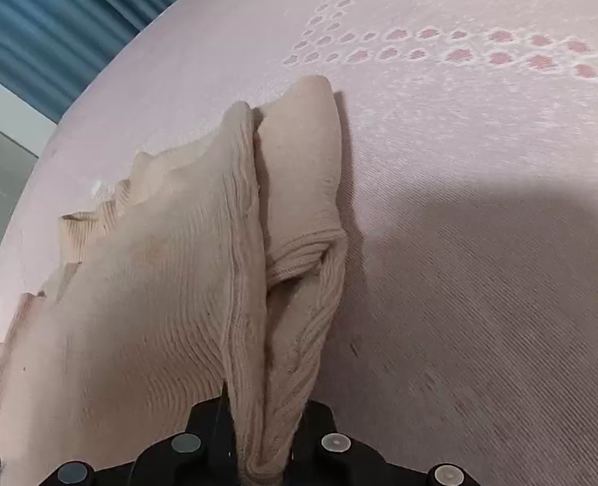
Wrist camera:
quick check: the spot at pixel (299,356) or the spot at pixel (173,299) closer to cam? -> The spot at pixel (299,356).
Give me the depth of the spot at pixel (33,2). Round it. -> Approximately 126 cm.
The spot at pixel (402,276) — depth? Round it. -> Approximately 14 cm.
